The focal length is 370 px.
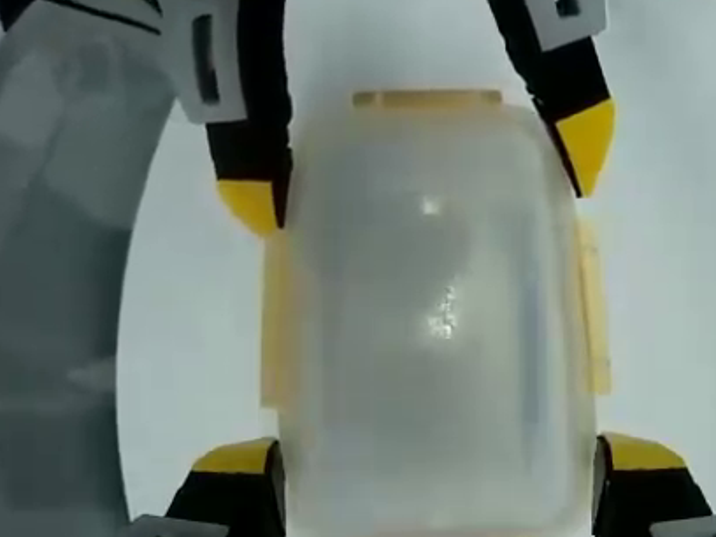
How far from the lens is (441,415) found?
0.147 meters

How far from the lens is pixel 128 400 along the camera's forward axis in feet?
0.664

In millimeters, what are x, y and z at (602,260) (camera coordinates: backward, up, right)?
(-175, 4, 135)

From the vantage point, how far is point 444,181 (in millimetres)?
165

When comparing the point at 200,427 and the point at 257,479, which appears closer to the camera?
the point at 257,479

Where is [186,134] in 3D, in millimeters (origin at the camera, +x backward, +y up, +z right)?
(-246, 97, -133)

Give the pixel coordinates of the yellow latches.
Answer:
[592,307]

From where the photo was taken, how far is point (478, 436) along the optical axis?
0.466 ft

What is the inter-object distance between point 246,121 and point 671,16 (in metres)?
0.436

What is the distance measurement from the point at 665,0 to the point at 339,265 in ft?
1.518

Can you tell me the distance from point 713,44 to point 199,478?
52.5cm

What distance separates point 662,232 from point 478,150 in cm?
13.4

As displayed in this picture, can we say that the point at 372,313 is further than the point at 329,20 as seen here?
No

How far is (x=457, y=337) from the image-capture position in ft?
0.507

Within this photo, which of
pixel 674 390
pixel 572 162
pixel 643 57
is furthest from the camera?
pixel 643 57

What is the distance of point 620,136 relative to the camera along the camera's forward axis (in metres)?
0.192

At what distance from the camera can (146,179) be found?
9.61 inches

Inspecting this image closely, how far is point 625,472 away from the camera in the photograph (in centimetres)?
6.4
